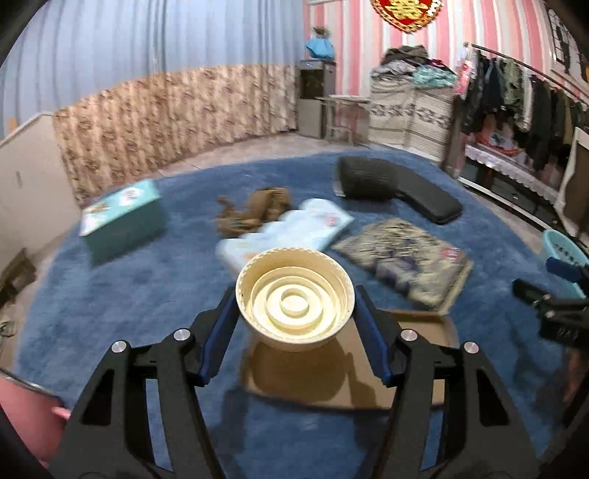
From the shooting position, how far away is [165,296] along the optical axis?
0.178 m

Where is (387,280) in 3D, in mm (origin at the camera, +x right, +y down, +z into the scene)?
(83, 42, 190)

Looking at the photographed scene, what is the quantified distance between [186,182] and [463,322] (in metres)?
0.412

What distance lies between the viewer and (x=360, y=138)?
2.428 m

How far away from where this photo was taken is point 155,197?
229 mm

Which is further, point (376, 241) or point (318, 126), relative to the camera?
point (318, 126)

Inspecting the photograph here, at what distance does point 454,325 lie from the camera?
147 mm

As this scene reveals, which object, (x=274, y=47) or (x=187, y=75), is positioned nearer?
(x=187, y=75)

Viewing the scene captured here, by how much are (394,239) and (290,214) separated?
0.378 ft

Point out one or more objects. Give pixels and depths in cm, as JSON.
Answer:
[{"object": "patterned mat", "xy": [405, 254], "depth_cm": 20.7}, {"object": "cream round lid", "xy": [294, 299], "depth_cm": 11.9}, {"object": "black flat case", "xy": [430, 199], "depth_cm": 28.9}, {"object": "open booklet", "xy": [294, 228], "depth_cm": 23.7}, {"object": "blue carpet", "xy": [147, 294], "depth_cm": 17.7}, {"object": "brown phone case", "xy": [353, 372], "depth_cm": 12.7}]

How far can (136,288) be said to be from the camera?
18.1 centimetres

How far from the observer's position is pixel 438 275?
7.14 inches

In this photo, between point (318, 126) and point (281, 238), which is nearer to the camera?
point (281, 238)

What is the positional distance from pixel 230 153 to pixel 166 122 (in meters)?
0.766

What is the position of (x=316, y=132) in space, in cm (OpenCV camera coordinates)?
(27.6, -127.4, 265.1)

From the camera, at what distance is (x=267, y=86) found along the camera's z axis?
2.328 metres

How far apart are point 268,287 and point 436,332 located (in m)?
0.136

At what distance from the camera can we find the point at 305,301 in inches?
4.63
